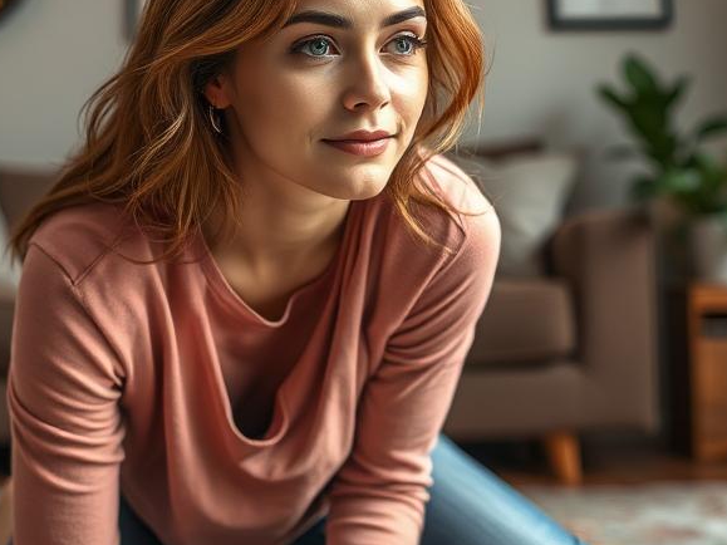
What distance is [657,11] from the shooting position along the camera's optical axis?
12.0 ft

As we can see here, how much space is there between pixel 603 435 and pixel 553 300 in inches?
42.1

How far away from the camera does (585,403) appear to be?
266 cm

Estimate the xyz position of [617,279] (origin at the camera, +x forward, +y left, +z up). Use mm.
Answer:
(2693, -608, -17)

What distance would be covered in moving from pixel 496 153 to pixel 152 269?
247 cm

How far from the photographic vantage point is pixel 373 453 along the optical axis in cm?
118

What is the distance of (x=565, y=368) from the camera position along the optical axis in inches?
105

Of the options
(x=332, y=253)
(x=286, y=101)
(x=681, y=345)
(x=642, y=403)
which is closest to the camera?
(x=286, y=101)

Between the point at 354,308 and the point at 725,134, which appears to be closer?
the point at 354,308

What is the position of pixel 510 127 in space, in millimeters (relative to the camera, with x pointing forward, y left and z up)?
(3643, -476, 472)

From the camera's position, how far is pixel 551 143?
3643 millimetres

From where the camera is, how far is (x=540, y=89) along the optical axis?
365 cm

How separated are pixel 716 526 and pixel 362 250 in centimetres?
127

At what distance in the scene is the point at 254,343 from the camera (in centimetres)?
113

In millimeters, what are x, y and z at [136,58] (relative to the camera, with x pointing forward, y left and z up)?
(1019, 211, 198)

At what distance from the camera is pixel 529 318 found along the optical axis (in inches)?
102

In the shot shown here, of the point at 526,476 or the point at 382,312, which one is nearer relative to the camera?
the point at 382,312

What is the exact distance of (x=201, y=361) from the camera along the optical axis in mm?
1083

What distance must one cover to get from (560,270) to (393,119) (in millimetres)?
1859

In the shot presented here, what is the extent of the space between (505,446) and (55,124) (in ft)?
5.81

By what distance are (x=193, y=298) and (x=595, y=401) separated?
5.82ft

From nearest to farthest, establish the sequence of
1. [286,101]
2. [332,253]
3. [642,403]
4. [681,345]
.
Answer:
[286,101], [332,253], [642,403], [681,345]

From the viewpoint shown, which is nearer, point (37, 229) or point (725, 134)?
point (37, 229)
